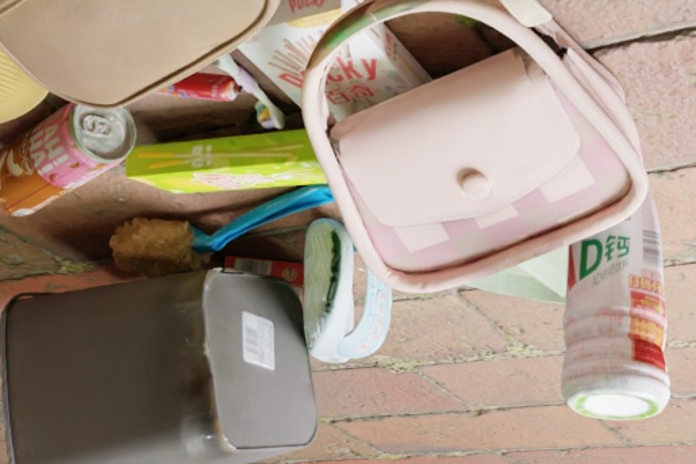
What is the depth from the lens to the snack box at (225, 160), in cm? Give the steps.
Edge pixels: (126, 176), (315, 155)
Actual size across the view ≈ 14.3 cm
Size in pixels = √((315 - 126)² + (176 - 155)²) = 190 px
Focal length ≈ 1240 px
Distance = focal length × actual size / size in pixels = 1240 × 14.3 / 190 = 93.3 cm
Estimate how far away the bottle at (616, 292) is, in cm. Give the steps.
Edge pixels: (648, 194), (662, 411)
Actual size across the view ≈ 14.7 cm
Size in pixels = √((662 - 648)² + (411 - 194)²) = 217 px
Distance = focal length × actual size / size in pixels = 1240 × 14.7 / 217 = 84.0 cm
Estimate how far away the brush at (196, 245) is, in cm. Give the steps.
Edge pixels: (109, 242), (333, 201)
Actual size across the view ≈ 19.5 cm
Size in pixels = √((333 - 109)² + (242 - 201)²) = 228 px
Distance = focal length × actual size / size in pixels = 1240 × 19.5 / 228 = 106.1 cm
